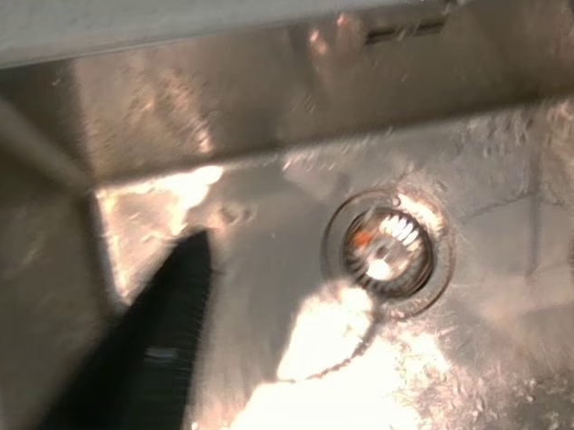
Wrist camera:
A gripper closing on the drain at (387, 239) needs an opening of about 11.4 centimetres.
